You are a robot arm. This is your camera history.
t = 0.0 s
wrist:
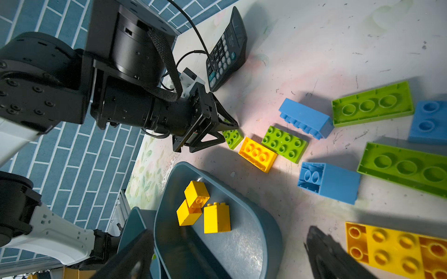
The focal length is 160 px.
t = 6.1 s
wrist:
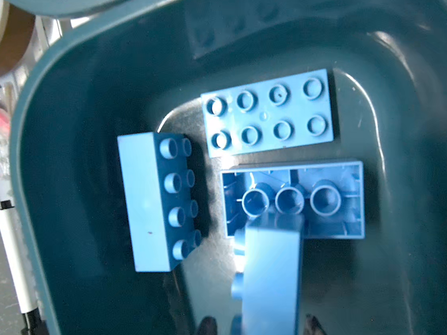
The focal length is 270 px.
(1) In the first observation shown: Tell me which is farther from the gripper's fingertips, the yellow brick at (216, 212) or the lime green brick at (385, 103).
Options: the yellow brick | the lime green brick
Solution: the lime green brick
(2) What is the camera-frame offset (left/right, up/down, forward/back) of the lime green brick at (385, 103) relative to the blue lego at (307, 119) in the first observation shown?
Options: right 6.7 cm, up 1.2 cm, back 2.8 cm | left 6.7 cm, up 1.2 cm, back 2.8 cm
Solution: right 6.7 cm, up 1.2 cm, back 2.8 cm
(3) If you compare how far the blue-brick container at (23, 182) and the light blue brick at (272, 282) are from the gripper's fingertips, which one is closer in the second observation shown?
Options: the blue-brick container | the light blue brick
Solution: the light blue brick
